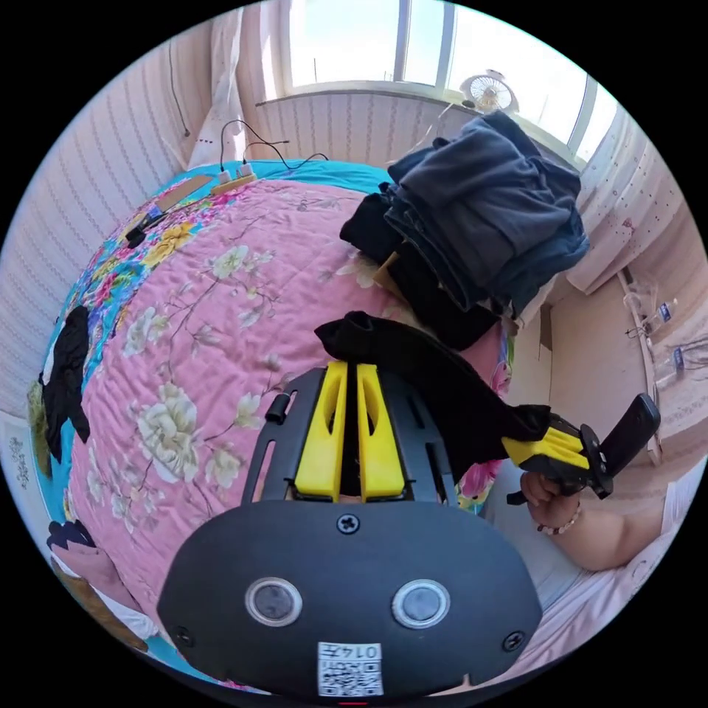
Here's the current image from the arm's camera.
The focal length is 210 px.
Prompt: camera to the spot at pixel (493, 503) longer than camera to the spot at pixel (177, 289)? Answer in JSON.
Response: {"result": false}

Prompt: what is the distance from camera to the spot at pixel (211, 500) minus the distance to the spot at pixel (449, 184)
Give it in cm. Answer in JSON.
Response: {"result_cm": 7.0}

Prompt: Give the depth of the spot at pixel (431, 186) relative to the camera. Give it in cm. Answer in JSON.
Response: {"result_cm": 17.9}

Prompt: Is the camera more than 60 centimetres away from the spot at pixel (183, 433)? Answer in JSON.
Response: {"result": false}

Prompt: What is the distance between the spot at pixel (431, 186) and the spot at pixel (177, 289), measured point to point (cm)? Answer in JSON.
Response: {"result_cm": 55.8}

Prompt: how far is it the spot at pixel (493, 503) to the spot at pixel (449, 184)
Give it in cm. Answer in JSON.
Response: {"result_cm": 51.1}

